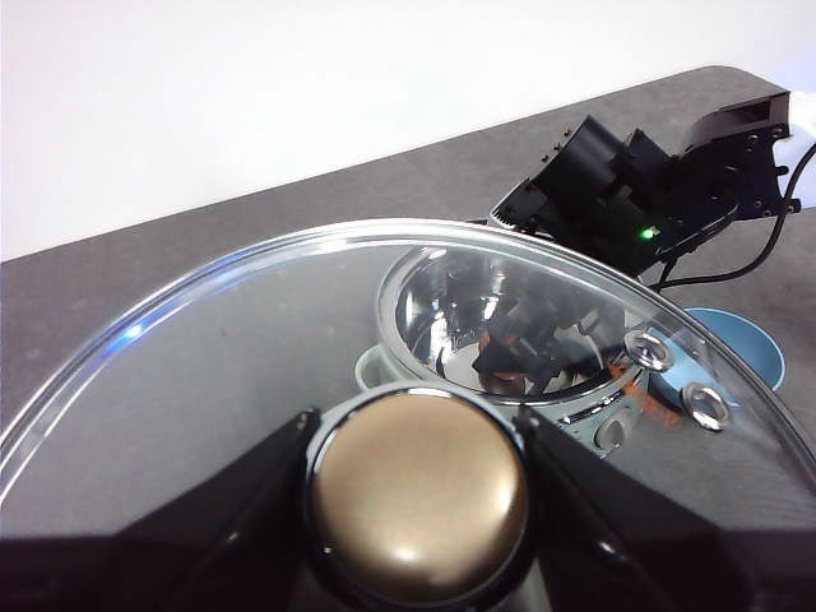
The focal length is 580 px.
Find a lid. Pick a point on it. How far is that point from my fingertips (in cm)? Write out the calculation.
Where the fingertips would meet: at (417, 423), depth: about 13.3 cm
Lid: at (313, 318), depth: about 19.2 cm
Forward = object depth - fingertip depth = 19.2 - 13.3 = 5.9 cm
Right of the fingertips: about -3.5 cm
Down from the fingertips: about -2.3 cm
Straight-line distance = sqrt(forward^2 + right^2 + down^2) = sqrt(5.9^2 + (-3.5)^2 + (-2.3)^2) = 7.2 cm
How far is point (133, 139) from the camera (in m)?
0.79
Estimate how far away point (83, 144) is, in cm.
77.0
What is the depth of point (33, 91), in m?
0.71
